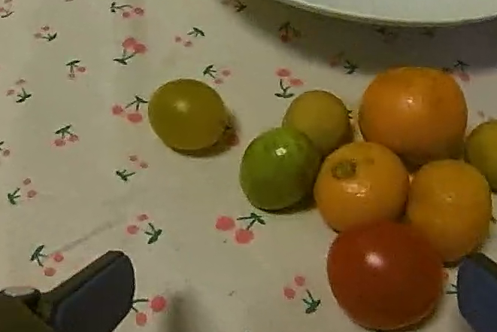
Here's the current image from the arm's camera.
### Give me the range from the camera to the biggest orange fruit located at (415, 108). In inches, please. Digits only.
8.2

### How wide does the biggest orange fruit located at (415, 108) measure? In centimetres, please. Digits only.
4.3

